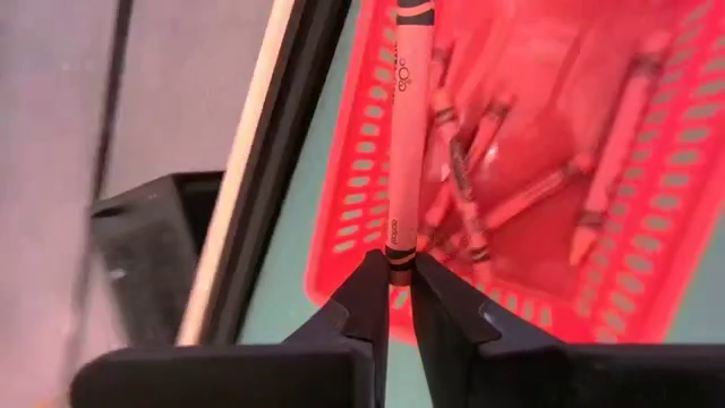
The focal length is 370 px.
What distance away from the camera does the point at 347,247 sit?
0.17 meters

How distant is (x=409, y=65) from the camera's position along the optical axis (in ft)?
0.28

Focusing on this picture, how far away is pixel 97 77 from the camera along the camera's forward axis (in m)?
1.41

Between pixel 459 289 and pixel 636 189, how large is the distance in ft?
0.36

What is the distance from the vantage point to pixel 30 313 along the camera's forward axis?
169.0 cm

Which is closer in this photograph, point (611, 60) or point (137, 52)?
point (611, 60)

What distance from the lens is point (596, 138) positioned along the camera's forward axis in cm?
15.7

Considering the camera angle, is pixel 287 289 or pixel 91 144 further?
pixel 91 144

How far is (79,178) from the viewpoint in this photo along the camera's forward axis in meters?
1.50

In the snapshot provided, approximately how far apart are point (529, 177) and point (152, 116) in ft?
4.86

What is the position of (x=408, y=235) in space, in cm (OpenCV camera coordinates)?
(1.1, 0.7, 9.8)

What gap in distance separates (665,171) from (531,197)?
49mm

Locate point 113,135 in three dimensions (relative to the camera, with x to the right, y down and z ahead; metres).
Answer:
(-0.978, -0.280, 1.410)

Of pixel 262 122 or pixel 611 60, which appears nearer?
pixel 611 60

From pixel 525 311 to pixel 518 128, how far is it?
83 mm

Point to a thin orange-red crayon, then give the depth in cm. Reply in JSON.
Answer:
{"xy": [404, 126], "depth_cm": 8.9}

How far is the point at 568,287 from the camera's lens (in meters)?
0.16

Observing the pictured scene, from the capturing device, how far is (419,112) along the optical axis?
8.8 cm
